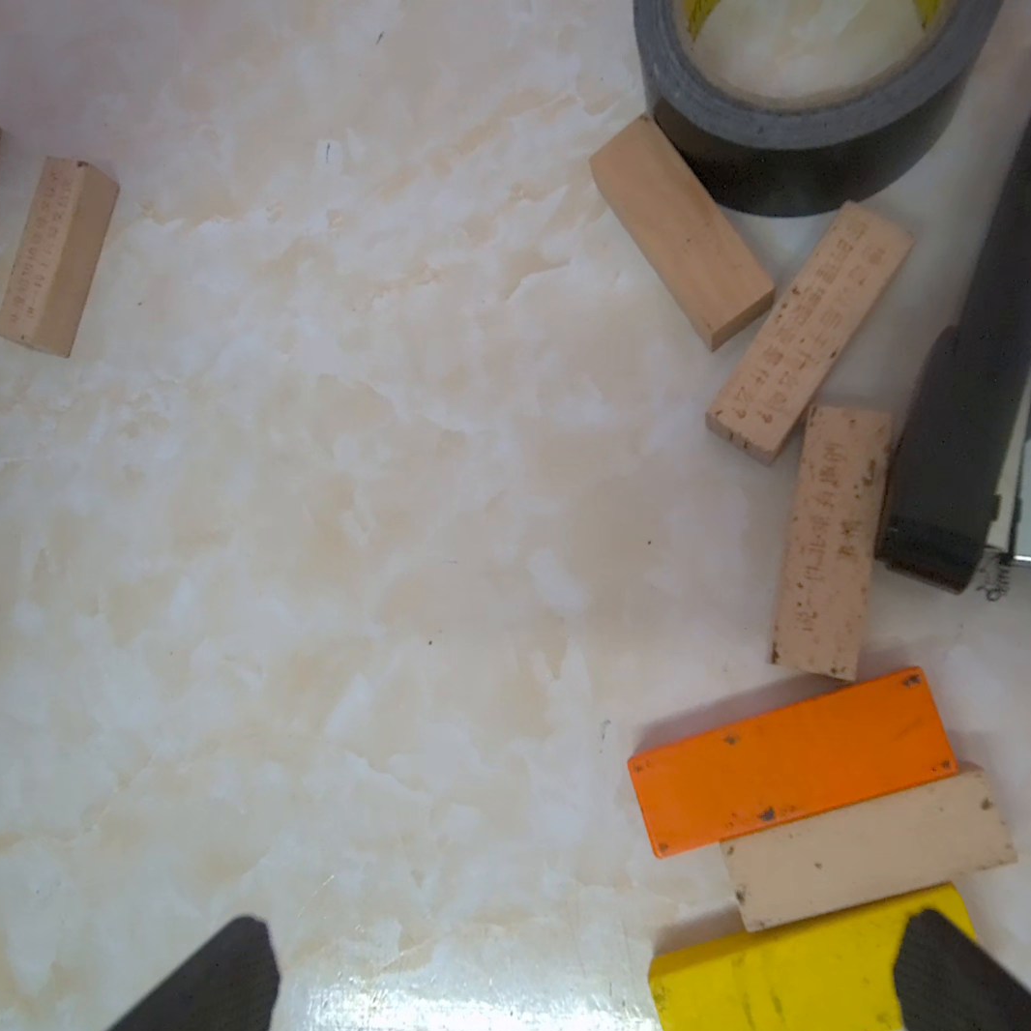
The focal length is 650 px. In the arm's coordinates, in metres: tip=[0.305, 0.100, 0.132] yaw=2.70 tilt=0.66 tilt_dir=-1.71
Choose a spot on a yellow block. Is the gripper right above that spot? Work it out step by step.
Yellow block: pixel (768, 989)
Going straight down, the gripper lands at: (656, 821)
Gap right in the image ≈ 0.031 m
Gap up in the image ≈ -0.041 m
Image right, in the arm's axes = (cos(yaw), sin(yaw)) = (cos(2.70), sin(2.70)) = (-0.904, 0.427)
Image up, in the arm's axes = (-sin(yaw), cos(yaw)) = (-0.427, -0.904)
Move = gap right × image right + gap up × image up = 0.031 × (-0.904, 0.427) + (-0.041) × (-0.427, -0.904) = (-0.011, 0.050) m
Goal = tip + move = (0.305, 0.100) + (-0.011, 0.050) = (0.294, 0.150) m
Distance to move = √((-0.011)² + 0.050²) = 0.051 m
Lined up (within 0.02 m)? 0.051 ≥ 0.02, so no
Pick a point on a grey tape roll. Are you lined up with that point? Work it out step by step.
Grey tape roll: pixel (797, 132)
Going straight down, the gripper lands at: (656, 821)
Gap right in the image ≈ 0.047 m
Gap up in the image ≈ 0.189 m
Image right, in the arm's axes = (cos(yaw), sin(yaw)) = (cos(2.70), sin(2.70)) = (-0.904, 0.427)
Image up, in the arm's axes = (-sin(yaw), cos(yaw)) = (-0.427, -0.904)
Move = gap right × image right + gap up × image up = 0.047 × (-0.904, 0.427) + 0.189 × (-0.427, -0.904) = (-0.123, -0.151) m
Goal = tip + move = (0.305, 0.100) + (-0.123, -0.151) = (0.182, -0.051) m
Distance to move = √((-0.123)² + (-0.151)²) = 0.195 m
Lined up (within 0.02 m)? 0.195 ≥ 0.02, so no
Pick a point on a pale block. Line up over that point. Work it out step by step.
Pale block: pixel (869, 849)
Going straight down, the gripper lands at: (656, 821)
Gap right in the image ≈ 0.059 m
Gap up in the image ≈ -0.004 m
Image right, in the arm's axes = (cos(yaw), sin(yaw)) = (cos(2.70), sin(2.70)) = (-0.904, 0.427)
Image up, in the arm's axes = (-sin(yaw), cos(yaw)) = (-0.427, -0.904)
Move = gap right × image right + gap up × image up = 0.059 × (-0.904, 0.427) + (-0.004) × (-0.427, -0.904) = (-0.052, 0.029) m
Goal = tip + move = (0.305, 0.100) + (-0.052, 0.029) = (0.253, 0.129) m
Distance to move = √((-0.052)² + 0.029²) = 0.060 m
Lined up before moving (within 0.02 m)? 0.060 ≥ 0.02, so no
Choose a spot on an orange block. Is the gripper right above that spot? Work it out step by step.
Orange block: pixel (792, 757)
Going straight down, the gripper lands at: (656, 821)
Gap right in the image ≈ 0.040 m
Gap up in the image ≈ 0.019 m
Image right, in the arm's axes = (cos(yaw), sin(yaw)) = (cos(2.70), sin(2.70)) = (-0.904, 0.427)
Image up, in the arm's axes = (-sin(yaw), cos(yaw)) = (-0.427, -0.904)
Move = gap right × image right + gap up × image up = 0.040 × (-0.904, 0.427) + 0.019 × (-0.427, -0.904) = (-0.044, 0.000) m
Goal = tip + move = (0.305, 0.100) + (-0.044, 0.000) = (0.261, 0.100) m
Distance to move = √((-0.044)² + 0.000²) = 0.044 m
Lined up (within 0.02 m)? 0.044 ≥ 0.02, so no
